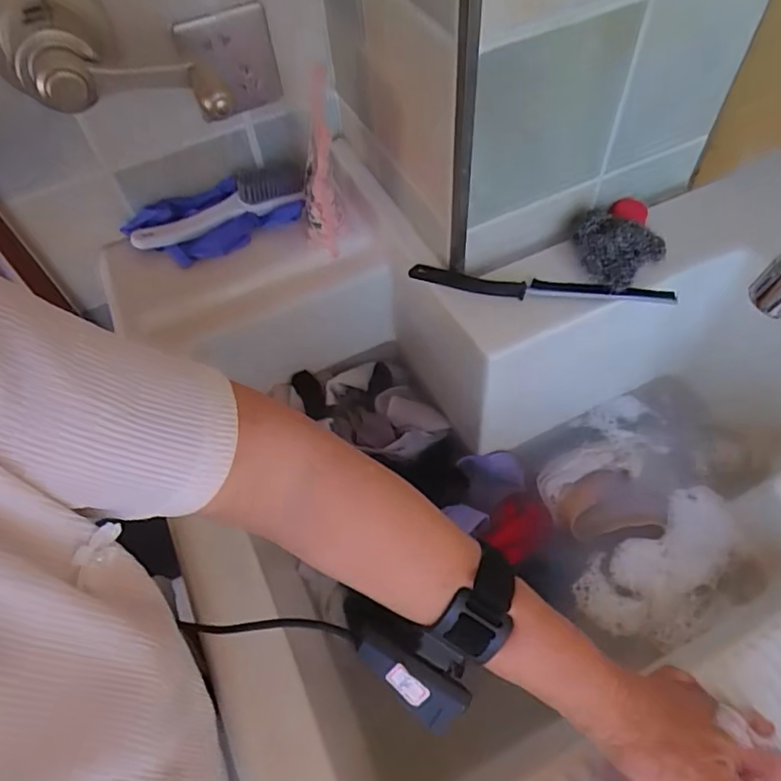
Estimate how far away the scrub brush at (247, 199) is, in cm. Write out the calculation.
Edges: (129, 236), (304, 176)
Physical size parallel to the image plane ≈ 18.5 cm
Size in pixels = sqrt((304 - 129)^2 + (236 - 176)^2) = 185 px
Focal length ≈ 560 px
Distance from the camera = focal length * physical size / size in pixels = 560 * 18.5 / 185 = 56.0 cm
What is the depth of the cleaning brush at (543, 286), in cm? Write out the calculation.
Edges: (408, 276), (672, 302)
Physical size parallel to the image plane ≈ 22.6 cm
Size in pixels = sqrt((672 - 408)^2 + (302 - 276)^2) = 265 px
Distance from the camera = focal length * physical size / size in pixels = 560 * 22.6 / 265 = 47.8 cm
